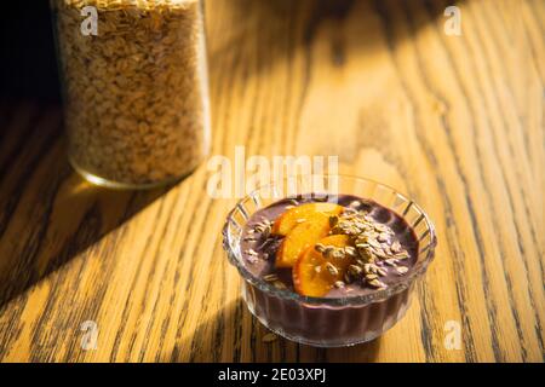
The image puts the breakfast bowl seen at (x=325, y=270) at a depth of 27.1 inches.
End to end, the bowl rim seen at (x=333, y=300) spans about 4.5 inches.
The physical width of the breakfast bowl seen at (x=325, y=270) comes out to 4.6 inches.
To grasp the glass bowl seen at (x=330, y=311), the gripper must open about 4.1 inches.
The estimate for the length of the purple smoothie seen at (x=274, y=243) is 4.1 inches.
